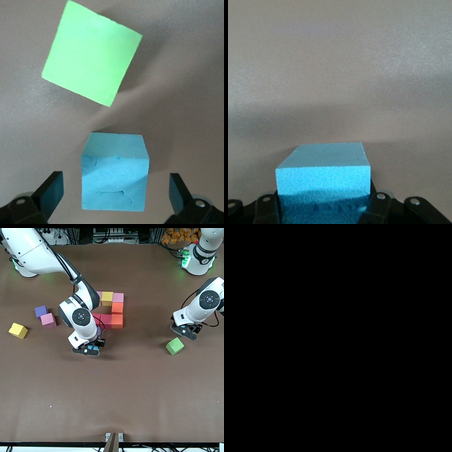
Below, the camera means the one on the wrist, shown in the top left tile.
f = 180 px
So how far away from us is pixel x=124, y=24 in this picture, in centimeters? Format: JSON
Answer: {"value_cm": 18.5}
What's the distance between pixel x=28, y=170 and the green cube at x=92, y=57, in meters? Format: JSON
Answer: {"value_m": 0.177}
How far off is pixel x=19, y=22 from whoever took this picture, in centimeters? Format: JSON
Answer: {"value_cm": 19.2}
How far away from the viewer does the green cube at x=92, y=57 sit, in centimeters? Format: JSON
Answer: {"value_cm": 13.8}
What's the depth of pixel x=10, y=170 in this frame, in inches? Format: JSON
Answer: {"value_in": 9.4}
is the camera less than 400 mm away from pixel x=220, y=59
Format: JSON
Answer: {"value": true}
